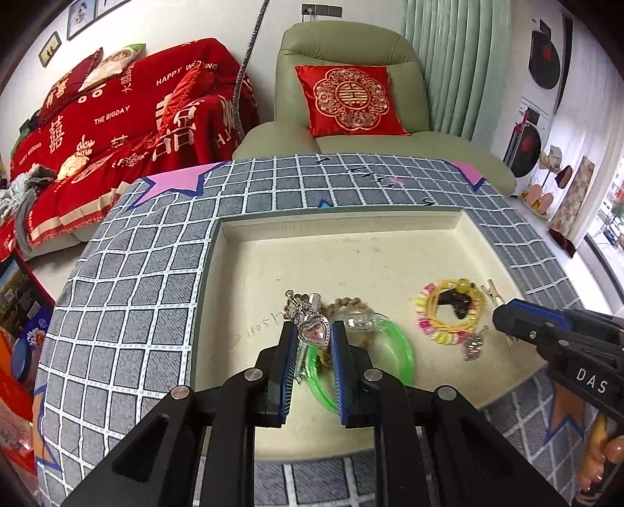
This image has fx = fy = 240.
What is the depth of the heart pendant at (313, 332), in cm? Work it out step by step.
True size: about 1.7 cm
Endpoints: (313, 316), (313, 346)
Size in the image = 346 - 316 = 30 px
Distance from the camera = focal length * true size / size in the image = 240 * 1.7 / 30 = 13.6 cm
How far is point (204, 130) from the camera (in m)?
0.624
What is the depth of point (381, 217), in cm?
25.2
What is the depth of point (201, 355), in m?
0.143
